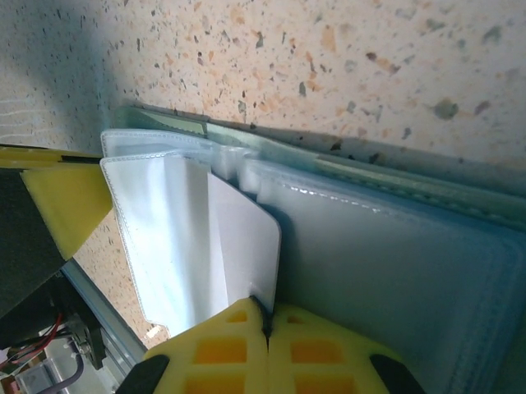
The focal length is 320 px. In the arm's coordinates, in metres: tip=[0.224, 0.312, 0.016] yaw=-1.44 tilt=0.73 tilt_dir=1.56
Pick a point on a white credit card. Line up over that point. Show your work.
White credit card: at (242, 247)
Spot straight below the gripper: (290, 302)
Gap right in the image ≈ -0.011 m
Gap up in the image ≈ 0.020 m
Image right, in the arm's axes = (cos(yaw), sin(yaw)) = (cos(-1.44), sin(-1.44)) = (0.130, -0.991)
Image up, in the arm's axes = (-sin(yaw), cos(yaw)) = (0.991, 0.130)
Move = gap right × image right + gap up × image up = -0.011 × (0.130, -0.991) + 0.020 × (0.991, 0.130) = (0.018, 0.014) m
New position = tip + move = (0.224, 0.312) + (0.018, 0.014) = (0.242, 0.326) m
Distance to move = √(0.018² + 0.014²) = 0.023 m
Lined up already (within 0.02 m)? 0.023 ≥ 0.02, so no
